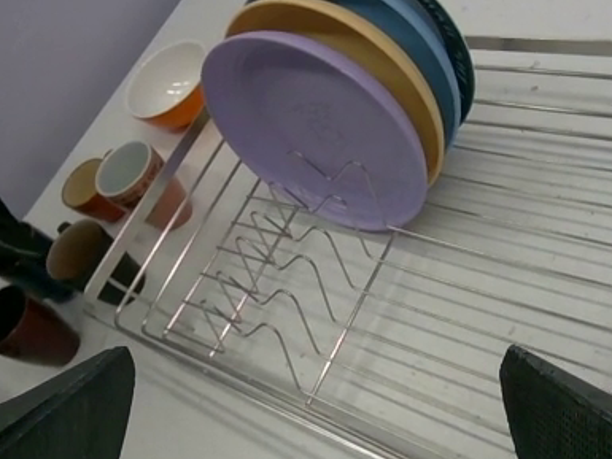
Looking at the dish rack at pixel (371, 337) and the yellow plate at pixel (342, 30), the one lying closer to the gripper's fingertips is the yellow plate.
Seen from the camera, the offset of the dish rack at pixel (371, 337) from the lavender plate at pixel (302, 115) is 5.4 cm to the right, 17.4 cm down and 1.5 cm forward.
